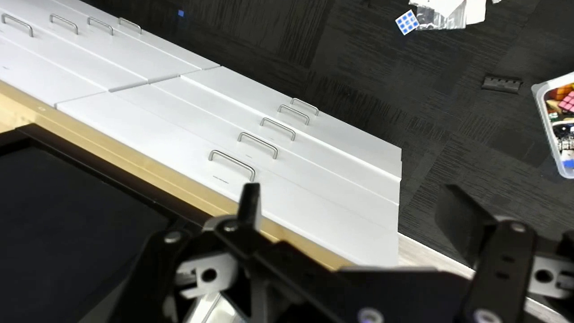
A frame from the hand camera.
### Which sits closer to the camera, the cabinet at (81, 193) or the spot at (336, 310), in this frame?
spot at (336, 310)

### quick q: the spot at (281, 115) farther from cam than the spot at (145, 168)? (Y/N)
Y

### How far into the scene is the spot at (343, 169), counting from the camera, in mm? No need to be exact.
921

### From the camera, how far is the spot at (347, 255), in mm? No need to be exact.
608

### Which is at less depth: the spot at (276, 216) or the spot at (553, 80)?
spot at (276, 216)

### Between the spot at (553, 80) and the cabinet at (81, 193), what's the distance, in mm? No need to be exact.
1329

